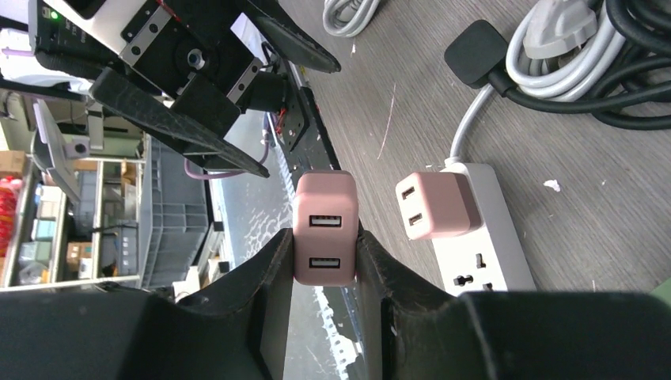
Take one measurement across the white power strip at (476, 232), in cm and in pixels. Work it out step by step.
Actual size ≈ 5.6 cm
Edge pixels: (434, 247), (511, 220)
Apparent size = √((511 − 434)² + (247 − 220)²) = 82 px
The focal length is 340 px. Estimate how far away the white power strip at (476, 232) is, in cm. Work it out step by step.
Distance from the camera = focal length × actual size / apparent size = 340 × 5.6 / 82 = 23.2 cm
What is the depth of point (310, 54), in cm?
24.9
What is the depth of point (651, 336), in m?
0.03
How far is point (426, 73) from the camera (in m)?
0.31
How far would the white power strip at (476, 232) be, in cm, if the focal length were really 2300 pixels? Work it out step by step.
Distance from the camera = focal length × actual size / apparent size = 2300 × 5.6 / 82 = 157.1 cm
